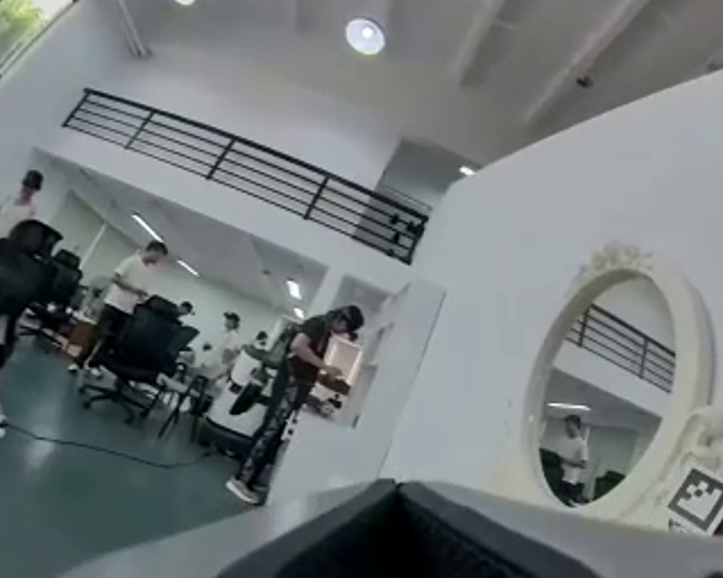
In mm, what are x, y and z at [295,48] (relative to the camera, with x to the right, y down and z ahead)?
(-1124, -3927, 5019)

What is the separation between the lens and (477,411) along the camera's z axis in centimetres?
120.4

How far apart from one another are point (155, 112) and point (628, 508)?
6.201 metres

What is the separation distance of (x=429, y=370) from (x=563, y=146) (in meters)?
1.432

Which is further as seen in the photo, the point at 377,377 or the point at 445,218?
the point at 445,218

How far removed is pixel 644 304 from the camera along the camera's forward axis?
2.084ft

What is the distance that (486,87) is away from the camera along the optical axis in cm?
489.0

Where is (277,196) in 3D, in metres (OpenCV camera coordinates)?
(-1.140, -1.264, 4.566)

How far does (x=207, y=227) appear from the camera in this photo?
14.993 ft

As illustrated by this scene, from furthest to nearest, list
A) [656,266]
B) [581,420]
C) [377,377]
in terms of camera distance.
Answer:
1. [377,377]
2. [581,420]
3. [656,266]

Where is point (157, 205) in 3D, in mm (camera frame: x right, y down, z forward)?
(-2880, -1209, 4487)

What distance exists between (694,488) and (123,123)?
637.8cm

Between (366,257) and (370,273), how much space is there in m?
0.226

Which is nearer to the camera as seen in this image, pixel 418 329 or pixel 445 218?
pixel 418 329

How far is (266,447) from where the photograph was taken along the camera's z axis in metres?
2.235

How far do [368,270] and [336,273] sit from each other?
1.347 ft

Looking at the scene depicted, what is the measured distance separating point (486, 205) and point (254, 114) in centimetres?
403.6

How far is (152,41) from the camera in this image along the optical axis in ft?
15.637

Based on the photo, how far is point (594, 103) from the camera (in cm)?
418.9

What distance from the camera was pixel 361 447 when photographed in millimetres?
1991

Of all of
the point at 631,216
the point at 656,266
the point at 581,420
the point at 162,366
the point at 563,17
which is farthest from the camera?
the point at 563,17

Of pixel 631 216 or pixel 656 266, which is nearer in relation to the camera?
pixel 656 266

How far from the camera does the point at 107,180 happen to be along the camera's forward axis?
4.288 m
